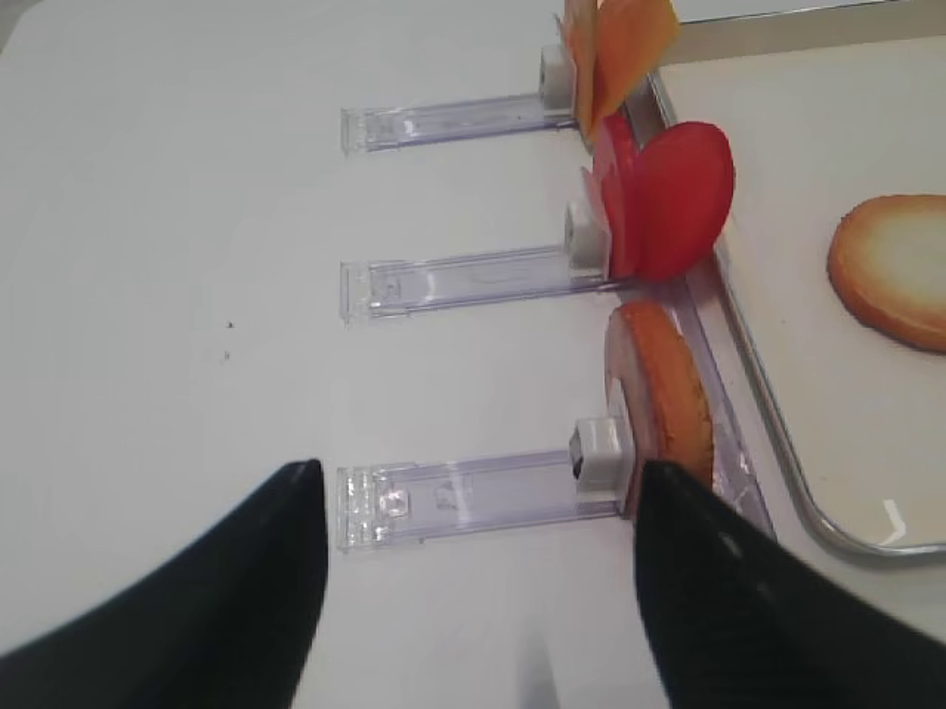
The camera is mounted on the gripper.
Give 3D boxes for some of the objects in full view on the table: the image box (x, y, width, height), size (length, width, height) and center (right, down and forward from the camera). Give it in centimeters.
1. clear plastic dispenser rack: [340, 170, 287, 153]; [15.4, 3.6, 4.3]; [0.1, -5.3, 38.4] cm

